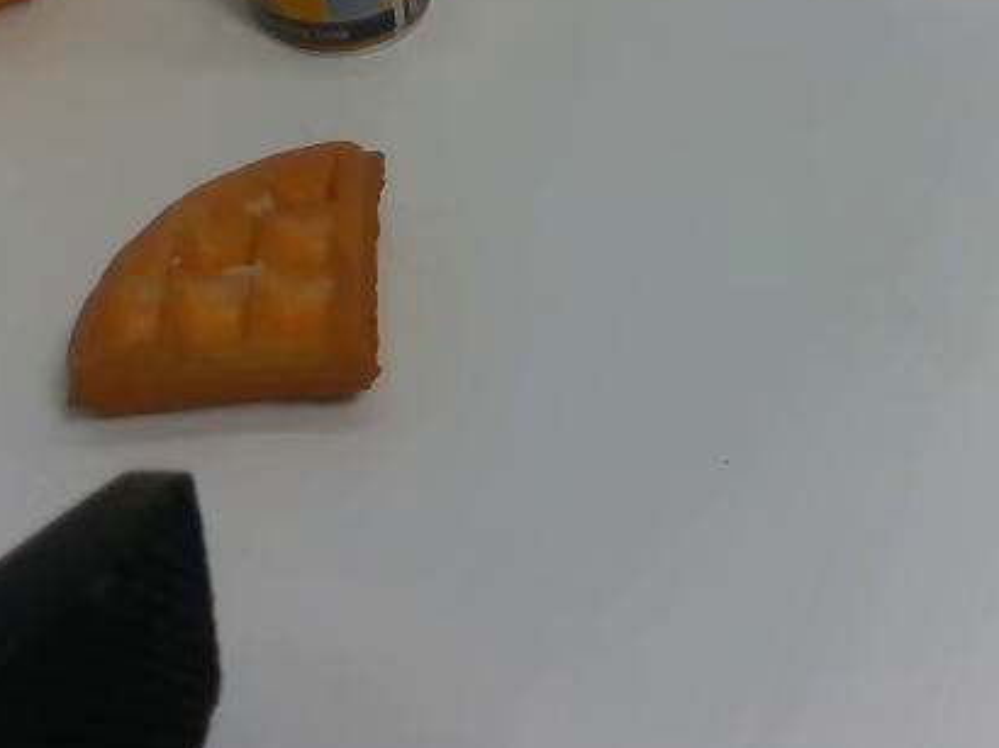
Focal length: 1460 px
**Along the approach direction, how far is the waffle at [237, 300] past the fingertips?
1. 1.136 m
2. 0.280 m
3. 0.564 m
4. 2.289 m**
2.

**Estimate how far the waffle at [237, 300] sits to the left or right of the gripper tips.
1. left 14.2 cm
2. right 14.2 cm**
1.

